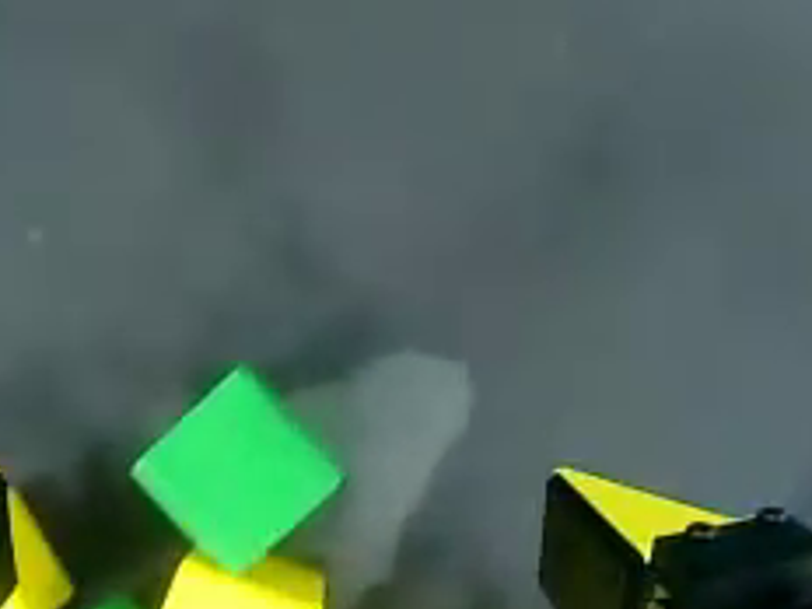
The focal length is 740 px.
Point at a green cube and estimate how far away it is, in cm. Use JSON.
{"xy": [236, 474], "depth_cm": 13.5}
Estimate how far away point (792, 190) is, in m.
0.167
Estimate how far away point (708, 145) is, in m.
0.171
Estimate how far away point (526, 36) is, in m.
0.179
